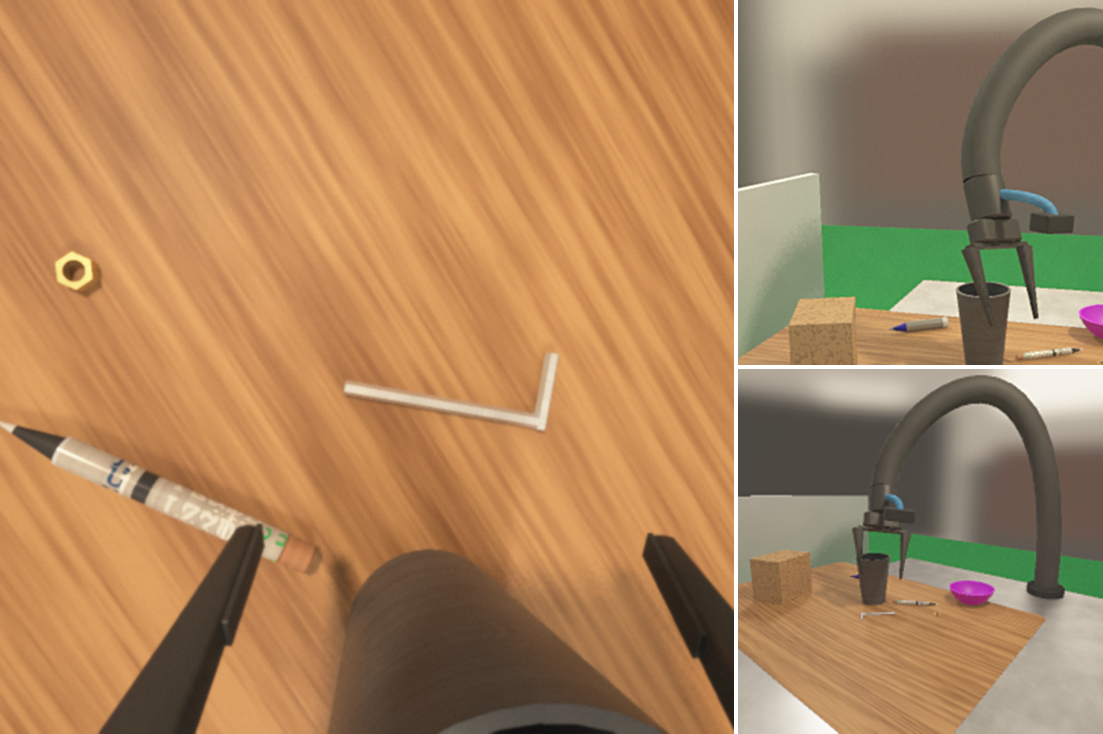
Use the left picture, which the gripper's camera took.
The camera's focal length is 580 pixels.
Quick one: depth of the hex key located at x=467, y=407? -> 186 millimetres
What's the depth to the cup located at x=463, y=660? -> 104 millimetres
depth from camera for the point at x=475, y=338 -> 190 millimetres
